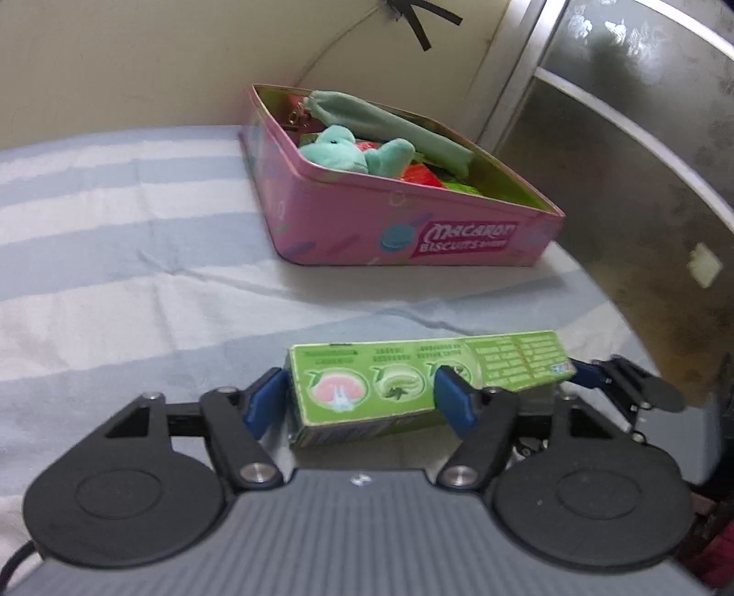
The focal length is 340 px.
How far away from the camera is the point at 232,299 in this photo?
7.70 inches

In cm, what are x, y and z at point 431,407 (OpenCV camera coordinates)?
(3.1, 4.9, 14.0)

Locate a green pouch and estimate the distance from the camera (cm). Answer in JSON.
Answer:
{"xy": [399, 126], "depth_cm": 33.4}

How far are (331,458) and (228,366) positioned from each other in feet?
0.227

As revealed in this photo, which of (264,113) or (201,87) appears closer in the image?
(264,113)

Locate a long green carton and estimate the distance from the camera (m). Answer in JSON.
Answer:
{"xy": [413, 367], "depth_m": 0.150}

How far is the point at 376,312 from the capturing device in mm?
229

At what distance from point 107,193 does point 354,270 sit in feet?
0.735

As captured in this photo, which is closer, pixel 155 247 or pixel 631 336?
pixel 155 247

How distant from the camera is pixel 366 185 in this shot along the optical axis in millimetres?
203

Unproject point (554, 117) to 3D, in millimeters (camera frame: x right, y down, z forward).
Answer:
(359, -321, 490)

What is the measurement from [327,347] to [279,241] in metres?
0.110

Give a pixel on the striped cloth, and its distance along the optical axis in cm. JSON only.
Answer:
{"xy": [115, 229], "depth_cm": 20.1}

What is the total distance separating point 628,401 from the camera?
0.179 meters

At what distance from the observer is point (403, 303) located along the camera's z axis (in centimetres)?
24.6

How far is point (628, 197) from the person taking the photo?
422 mm

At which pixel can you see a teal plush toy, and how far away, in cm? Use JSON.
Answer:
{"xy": [340, 149], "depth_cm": 24.8}

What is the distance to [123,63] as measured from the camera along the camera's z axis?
0.798 feet

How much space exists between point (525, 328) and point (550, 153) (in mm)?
429

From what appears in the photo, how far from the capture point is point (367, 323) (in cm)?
22.0

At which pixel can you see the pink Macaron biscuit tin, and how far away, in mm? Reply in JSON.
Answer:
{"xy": [344, 229], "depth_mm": 224}

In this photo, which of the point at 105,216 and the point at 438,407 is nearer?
the point at 438,407
